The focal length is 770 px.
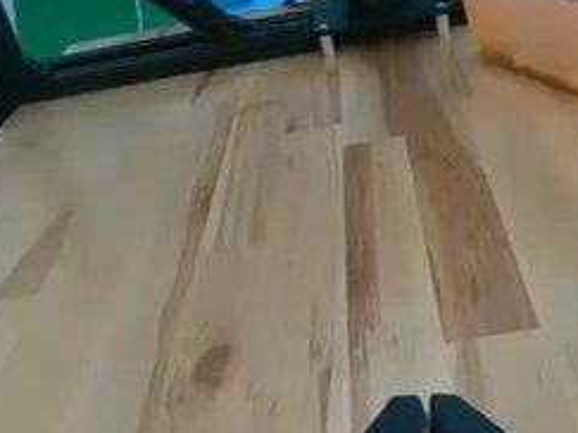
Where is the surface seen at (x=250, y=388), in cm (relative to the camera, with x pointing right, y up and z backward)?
(-1.6, -7.7, -34.3)

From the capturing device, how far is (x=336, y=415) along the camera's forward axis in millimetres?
315

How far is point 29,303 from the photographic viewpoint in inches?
17.78

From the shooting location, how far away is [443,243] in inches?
16.20

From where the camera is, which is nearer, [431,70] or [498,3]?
[498,3]

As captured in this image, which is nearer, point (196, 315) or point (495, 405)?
point (495, 405)

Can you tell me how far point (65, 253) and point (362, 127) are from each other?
8.82 inches

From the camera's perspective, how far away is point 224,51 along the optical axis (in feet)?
2.46

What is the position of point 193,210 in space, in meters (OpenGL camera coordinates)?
(-0.060, 0.003, -0.510)

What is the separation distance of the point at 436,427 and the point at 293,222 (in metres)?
0.38

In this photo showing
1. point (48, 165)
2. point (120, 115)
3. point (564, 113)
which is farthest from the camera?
point (120, 115)

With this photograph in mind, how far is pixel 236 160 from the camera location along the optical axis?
0.56 metres

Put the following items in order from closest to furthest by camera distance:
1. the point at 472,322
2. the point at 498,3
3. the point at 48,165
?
the point at 472,322, the point at 498,3, the point at 48,165

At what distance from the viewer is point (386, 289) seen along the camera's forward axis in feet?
1.26

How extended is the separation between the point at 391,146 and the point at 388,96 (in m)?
0.09

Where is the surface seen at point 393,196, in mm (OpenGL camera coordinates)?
(64, 12, -469)

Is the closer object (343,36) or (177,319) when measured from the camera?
(177,319)

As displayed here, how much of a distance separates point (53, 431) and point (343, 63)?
44.6 centimetres

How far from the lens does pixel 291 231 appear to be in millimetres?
458

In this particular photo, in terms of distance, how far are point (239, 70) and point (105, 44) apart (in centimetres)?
22.3

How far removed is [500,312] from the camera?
0.35 metres

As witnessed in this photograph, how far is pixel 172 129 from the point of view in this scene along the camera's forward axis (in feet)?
2.11

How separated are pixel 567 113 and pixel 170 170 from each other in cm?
28.1
